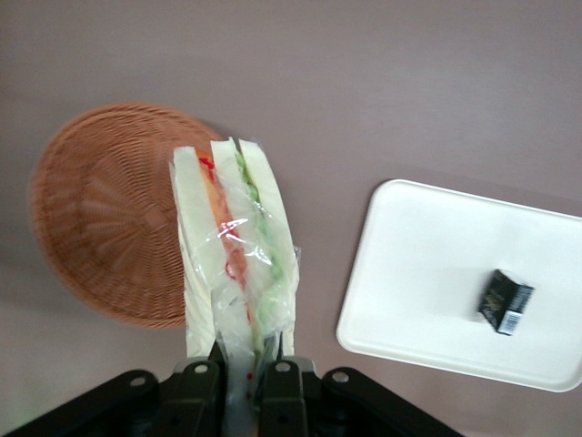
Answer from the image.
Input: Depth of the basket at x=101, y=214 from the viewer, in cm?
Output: 48 centimeters
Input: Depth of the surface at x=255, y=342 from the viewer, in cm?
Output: 13 centimeters
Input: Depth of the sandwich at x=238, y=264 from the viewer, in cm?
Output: 14 centimeters
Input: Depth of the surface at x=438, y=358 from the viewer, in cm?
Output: 53 centimeters
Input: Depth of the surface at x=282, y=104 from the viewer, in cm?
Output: 45 centimeters
